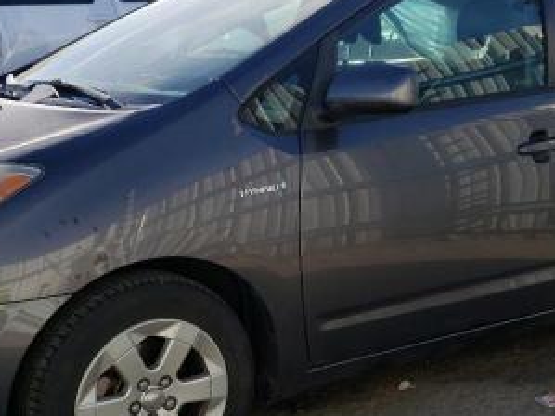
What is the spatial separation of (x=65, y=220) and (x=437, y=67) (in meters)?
1.46

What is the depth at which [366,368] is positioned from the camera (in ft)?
11.3

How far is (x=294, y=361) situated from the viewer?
3238 mm

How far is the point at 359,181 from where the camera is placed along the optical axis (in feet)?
10.6

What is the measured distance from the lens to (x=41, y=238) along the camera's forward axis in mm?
2721

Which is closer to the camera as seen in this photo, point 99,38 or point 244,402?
point 244,402

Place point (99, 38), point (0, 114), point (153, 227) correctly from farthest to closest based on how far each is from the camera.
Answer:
point (99, 38)
point (0, 114)
point (153, 227)

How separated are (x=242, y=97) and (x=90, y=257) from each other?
713mm

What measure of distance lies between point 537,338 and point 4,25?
644 cm

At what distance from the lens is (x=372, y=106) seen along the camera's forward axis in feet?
10.3

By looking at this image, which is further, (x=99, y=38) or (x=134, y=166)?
(x=99, y=38)

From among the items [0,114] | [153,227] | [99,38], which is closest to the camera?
[153,227]

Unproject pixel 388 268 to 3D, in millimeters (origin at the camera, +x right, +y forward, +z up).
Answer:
(365, 3339, -198)

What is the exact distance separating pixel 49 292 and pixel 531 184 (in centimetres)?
180

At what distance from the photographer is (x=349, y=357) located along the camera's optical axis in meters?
3.36

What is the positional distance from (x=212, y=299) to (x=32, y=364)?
55cm

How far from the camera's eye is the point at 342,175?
320cm

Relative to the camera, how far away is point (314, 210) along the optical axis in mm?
3148

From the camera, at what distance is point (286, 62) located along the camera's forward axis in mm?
3211

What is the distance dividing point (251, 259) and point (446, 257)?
0.78m

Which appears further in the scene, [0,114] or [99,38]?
[99,38]

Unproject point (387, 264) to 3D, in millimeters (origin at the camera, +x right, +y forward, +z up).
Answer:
(358, 3329, -185)

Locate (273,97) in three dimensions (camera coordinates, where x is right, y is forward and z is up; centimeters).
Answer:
(-1, 317, 34)
